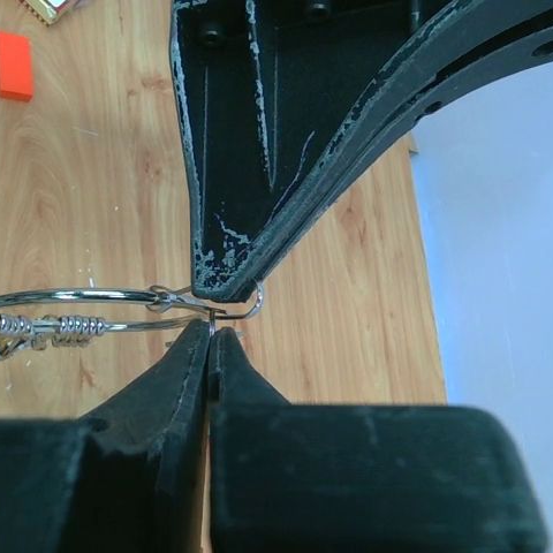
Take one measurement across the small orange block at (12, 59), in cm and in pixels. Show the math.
Physical size: about 5.3 cm
Edges: (11, 34), (15, 99)
Size in pixels = sqrt((15 - 11)^2 + (99 - 34)^2) = 65 px
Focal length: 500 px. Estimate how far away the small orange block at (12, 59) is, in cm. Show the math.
Distance from the camera = focal length * physical size / size in pixels = 500 * 5.3 / 65 = 40.8 cm
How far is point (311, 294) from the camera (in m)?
0.55
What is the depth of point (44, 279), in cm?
38.0
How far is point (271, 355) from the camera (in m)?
0.50
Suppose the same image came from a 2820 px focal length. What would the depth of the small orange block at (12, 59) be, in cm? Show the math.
Distance from the camera = focal length * physical size / size in pixels = 2820 * 5.3 / 65 = 229.9 cm
